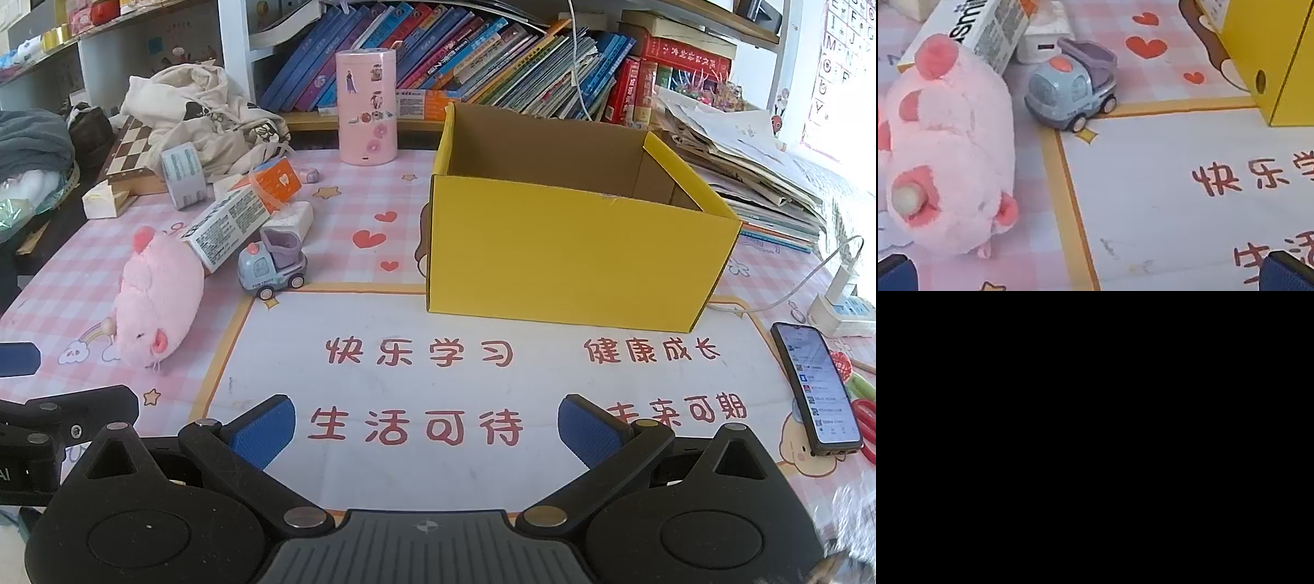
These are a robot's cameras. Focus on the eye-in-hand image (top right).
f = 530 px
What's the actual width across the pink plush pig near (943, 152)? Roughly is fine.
Roughly 90 mm
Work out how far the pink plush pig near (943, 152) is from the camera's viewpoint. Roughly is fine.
Roughly 231 mm
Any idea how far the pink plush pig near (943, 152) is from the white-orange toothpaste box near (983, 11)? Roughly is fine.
Roughly 133 mm
